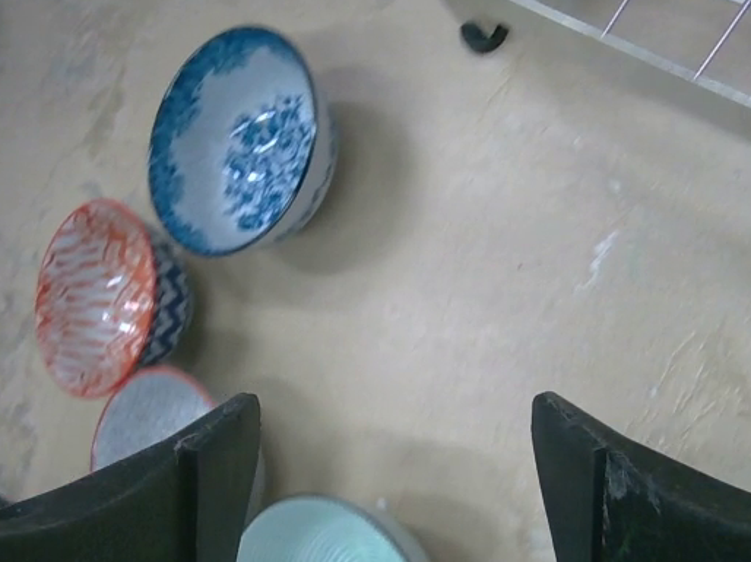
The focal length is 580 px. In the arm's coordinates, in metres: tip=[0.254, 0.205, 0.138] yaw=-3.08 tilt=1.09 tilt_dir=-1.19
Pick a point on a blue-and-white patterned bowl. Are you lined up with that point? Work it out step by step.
Blue-and-white patterned bowl: at (241, 140)
Where the gripper would land if lowered straight down: (543, 405)
Offset right in the picture ≈ -0.169 m
Offset up in the picture ≈ 0.157 m
Picture right, in the arm's axes = (cos(yaw), sin(yaw)) = (cos(-3.08), sin(-3.08)) = (-0.998, -0.062)
Picture up, in the arm's axes = (-sin(yaw), cos(yaw)) = (0.062, -0.998)
Move = offset right * picture right + offset up * picture up = -0.169 * (-0.998, -0.062) + 0.157 * (0.062, -0.998) = (0.178, -0.146) m
Target = tip + move = (0.254, 0.205) + (0.178, -0.146) = (0.432, 0.059) m
Length of the move = sqrt(0.178^2 + (-0.146)^2) = 0.230 m
Lined up (within 0.02 m)? 0.230 >= 0.02, so no
